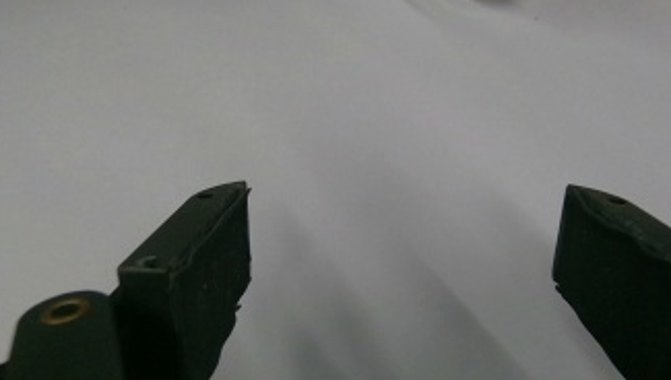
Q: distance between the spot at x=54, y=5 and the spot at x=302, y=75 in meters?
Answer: About 0.118 m
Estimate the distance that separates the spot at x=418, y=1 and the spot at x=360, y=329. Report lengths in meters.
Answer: About 0.156 m
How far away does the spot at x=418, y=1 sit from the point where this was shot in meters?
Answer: About 0.207 m
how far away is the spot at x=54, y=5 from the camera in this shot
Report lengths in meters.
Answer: About 0.200 m
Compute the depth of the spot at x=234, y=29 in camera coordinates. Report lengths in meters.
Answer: About 0.192 m
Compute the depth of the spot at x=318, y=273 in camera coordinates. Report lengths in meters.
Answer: About 0.132 m
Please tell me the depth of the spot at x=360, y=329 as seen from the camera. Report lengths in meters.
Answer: About 0.123 m
